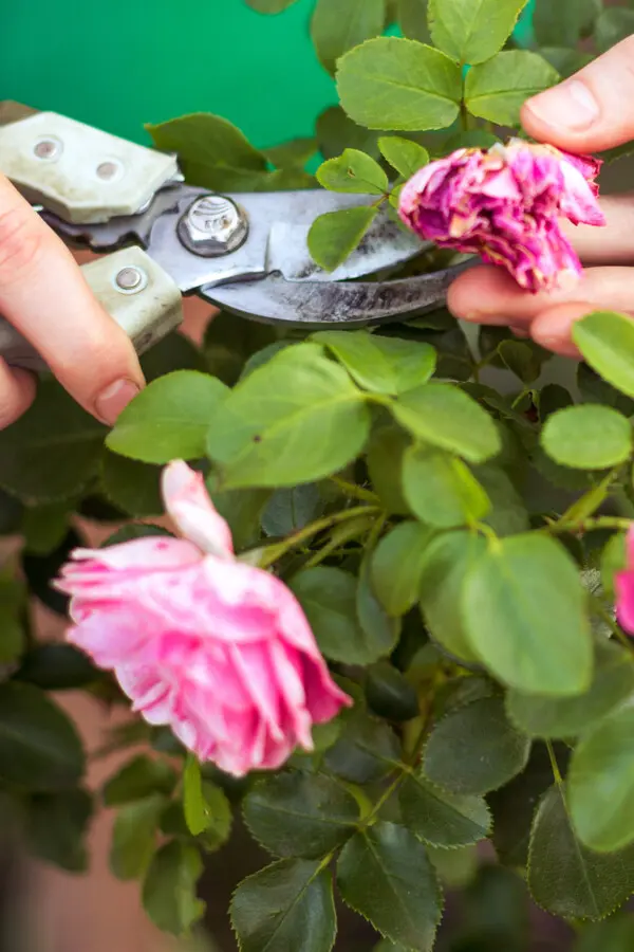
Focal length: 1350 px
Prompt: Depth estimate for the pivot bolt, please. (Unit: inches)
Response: Approx. 12.5 inches

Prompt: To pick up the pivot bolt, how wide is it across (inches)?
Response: Approx. 0.6 inches

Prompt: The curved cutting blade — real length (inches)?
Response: Approx. 2.5 inches

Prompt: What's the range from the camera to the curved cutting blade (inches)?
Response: Approx. 12.2 inches

